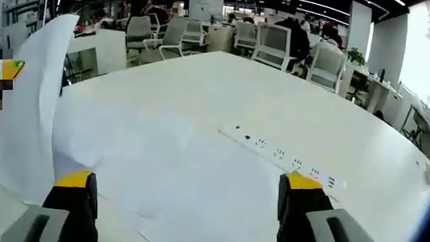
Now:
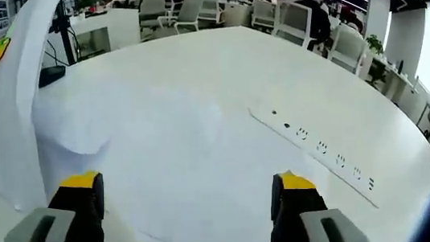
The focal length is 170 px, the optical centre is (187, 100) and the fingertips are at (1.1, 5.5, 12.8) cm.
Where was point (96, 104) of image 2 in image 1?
[92, 123]
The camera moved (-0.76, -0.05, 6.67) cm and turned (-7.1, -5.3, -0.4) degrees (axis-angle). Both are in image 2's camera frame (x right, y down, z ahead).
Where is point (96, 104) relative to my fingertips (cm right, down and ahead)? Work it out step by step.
In image 1: (92, 123)
Lens distortion: too large to triangulate
Depth by eye ≈ 27.6 cm
Right of the camera ≈ -16.7 cm
Down from the camera ≈ 0.8 cm
From the fingertips = (right, down, depth) - fingertips = (-16.7, 0.8, 27.6) - (1.1, 5.5, 12.8) = (-17.8, -4.7, 14.8) cm
Would closing now pinch that exact spot? no
